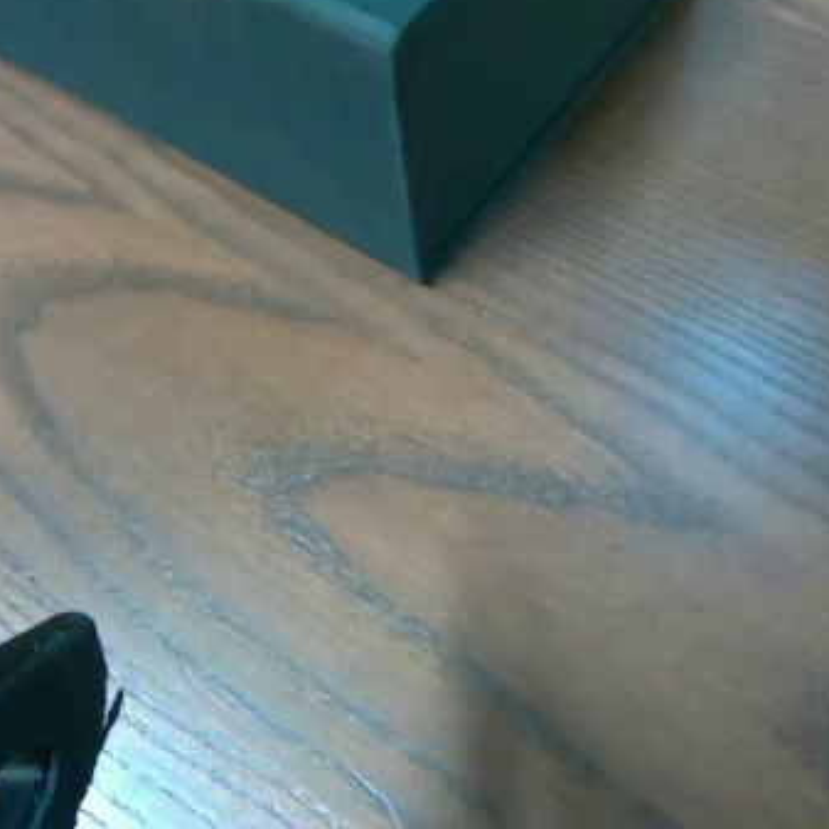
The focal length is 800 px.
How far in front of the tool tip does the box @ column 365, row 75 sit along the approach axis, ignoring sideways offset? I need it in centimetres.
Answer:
10.3 centimetres
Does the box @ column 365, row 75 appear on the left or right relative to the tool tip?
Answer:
Left
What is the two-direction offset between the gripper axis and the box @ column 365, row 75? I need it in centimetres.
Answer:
Left 2.4 centimetres; up 6.1 centimetres
